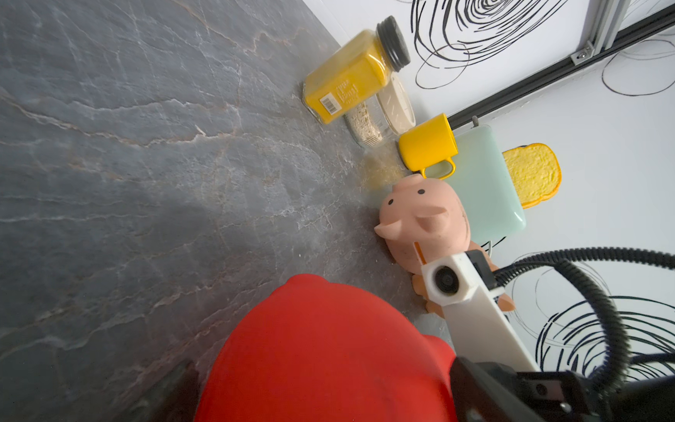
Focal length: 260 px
Question: Say the depth of the point at [611, 278]. I need it in cm. Roughly is fine. Write numbers in words.
Answer: Sixty centimetres

Question: Need the farther of the point at [377, 376] and the point at [392, 206] from the camera.
Answer: The point at [392, 206]

Question: Between the point at [377, 376] and the point at [392, 206], what's the distance? I need it in cm. Roughly is fine. Write numbers in words.
Answer: Twenty-five centimetres

